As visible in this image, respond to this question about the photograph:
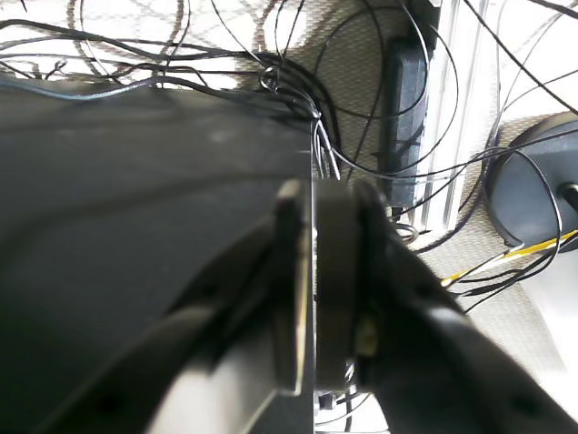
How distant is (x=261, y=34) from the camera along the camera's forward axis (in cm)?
60.9

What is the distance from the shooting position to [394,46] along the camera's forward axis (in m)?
0.584

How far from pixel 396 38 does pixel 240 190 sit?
0.959 ft

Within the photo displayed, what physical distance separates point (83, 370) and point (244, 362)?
0.225 metres

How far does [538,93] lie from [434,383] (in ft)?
2.165

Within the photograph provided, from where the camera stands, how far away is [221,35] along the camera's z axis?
0.615 m

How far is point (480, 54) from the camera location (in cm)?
57.3

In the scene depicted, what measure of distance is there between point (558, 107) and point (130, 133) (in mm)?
535

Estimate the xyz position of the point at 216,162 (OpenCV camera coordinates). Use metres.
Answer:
(-0.067, -0.051, 0.480)

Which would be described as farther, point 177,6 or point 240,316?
point 177,6

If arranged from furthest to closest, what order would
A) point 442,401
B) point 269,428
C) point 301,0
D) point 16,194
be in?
point 301,0 → point 16,194 → point 269,428 → point 442,401

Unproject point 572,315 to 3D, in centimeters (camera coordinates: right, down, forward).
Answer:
(43.4, 15.0, 72.0)

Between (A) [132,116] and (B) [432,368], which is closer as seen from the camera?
(B) [432,368]

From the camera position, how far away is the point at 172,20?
60.9 centimetres

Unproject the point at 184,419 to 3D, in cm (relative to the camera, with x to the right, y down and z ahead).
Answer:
(-1.4, 2.8, 6.8)

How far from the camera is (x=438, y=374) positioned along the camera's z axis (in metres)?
0.071

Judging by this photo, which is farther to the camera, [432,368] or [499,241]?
[499,241]

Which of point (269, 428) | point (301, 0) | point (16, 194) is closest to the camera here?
point (269, 428)

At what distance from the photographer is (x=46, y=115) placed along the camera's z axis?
55.4cm

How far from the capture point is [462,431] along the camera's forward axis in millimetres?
64

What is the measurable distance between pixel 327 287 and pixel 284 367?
0.061 feet

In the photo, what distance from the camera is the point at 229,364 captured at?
0.266 feet

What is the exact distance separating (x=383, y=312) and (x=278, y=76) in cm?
56.9
